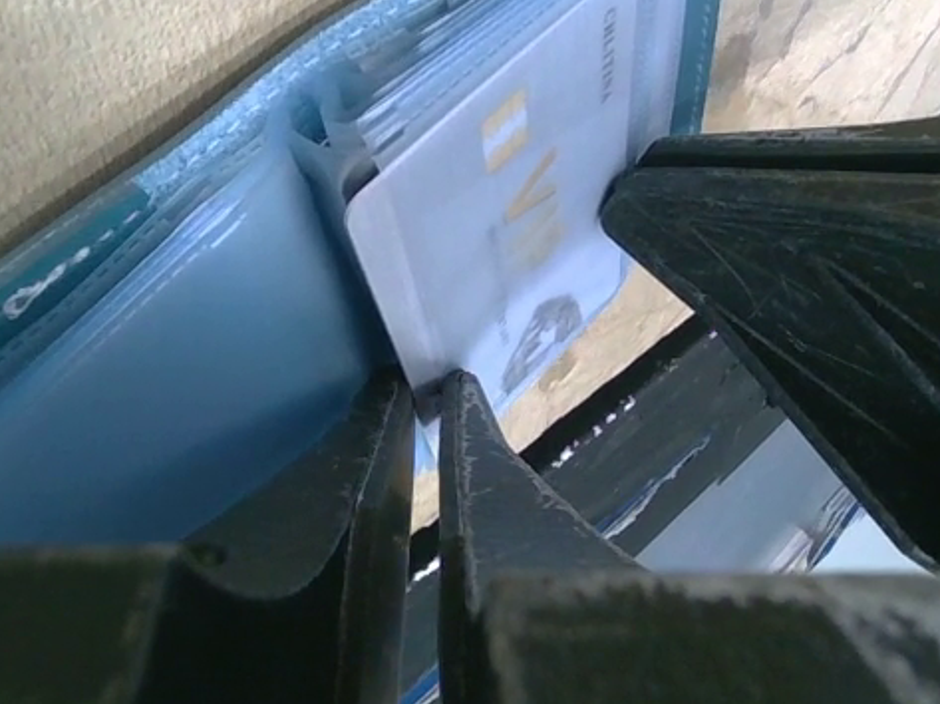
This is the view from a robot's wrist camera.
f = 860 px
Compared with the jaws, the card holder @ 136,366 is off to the left.
